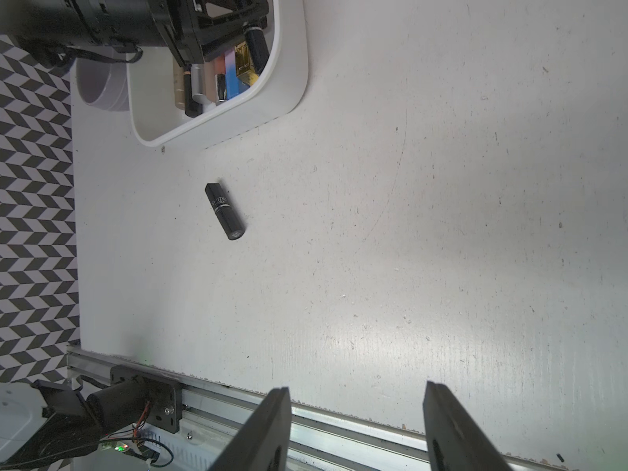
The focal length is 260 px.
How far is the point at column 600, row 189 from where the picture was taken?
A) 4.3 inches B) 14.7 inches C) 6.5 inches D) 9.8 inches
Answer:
C)
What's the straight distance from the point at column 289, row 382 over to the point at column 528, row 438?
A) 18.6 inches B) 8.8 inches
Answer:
B)
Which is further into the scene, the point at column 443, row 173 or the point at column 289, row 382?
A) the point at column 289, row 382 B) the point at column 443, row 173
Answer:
A)
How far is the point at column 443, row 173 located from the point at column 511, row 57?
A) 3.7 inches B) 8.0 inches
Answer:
A)
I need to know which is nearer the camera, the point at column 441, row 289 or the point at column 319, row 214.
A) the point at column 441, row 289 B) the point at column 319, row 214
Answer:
A)
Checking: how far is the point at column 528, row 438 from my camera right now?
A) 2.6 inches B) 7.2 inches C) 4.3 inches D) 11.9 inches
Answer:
B)
